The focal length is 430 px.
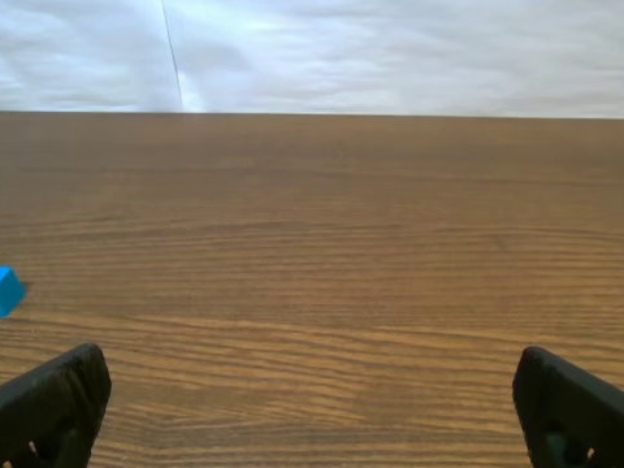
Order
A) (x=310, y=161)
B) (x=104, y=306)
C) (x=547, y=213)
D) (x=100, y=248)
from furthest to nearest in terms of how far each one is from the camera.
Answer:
(x=310, y=161) → (x=547, y=213) → (x=100, y=248) → (x=104, y=306)

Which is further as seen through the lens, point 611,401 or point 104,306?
point 104,306

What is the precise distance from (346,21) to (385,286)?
35.9 centimetres

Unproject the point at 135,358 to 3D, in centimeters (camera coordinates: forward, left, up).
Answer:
(27.7, 11.6, -8.2)

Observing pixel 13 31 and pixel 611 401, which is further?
pixel 13 31

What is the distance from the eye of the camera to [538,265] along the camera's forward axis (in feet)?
1.146

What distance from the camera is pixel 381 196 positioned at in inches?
17.05

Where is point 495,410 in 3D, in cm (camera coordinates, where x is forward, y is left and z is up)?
(24.9, -10.8, -10.4)

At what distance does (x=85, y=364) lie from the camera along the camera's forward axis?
3.53 inches

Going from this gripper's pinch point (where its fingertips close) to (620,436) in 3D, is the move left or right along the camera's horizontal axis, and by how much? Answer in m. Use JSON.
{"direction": "right", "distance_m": 0.049}

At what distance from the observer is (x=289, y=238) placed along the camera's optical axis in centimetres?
38.1

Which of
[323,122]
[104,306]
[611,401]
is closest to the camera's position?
[611,401]

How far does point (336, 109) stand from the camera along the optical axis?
59.8 centimetres

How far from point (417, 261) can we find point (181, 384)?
206 mm

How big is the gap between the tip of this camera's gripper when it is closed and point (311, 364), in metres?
0.185

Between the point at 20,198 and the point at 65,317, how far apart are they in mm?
208

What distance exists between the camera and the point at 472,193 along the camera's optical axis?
0.438 meters

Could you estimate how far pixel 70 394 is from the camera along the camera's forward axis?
84 mm

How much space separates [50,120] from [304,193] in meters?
0.418

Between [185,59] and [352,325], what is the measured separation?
0.448 metres

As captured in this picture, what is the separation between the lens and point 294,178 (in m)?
0.463

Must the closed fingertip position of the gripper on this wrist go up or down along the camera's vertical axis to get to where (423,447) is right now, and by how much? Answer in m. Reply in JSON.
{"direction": "down", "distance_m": 0.086}

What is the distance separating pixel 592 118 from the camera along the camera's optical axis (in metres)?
0.579

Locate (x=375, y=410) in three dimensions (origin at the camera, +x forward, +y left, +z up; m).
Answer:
(0.251, -0.037, -0.104)

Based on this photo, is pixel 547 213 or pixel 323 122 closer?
pixel 547 213

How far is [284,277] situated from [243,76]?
1.149 feet

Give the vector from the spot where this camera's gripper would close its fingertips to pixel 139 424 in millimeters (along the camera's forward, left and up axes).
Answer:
(140, 98, -77)
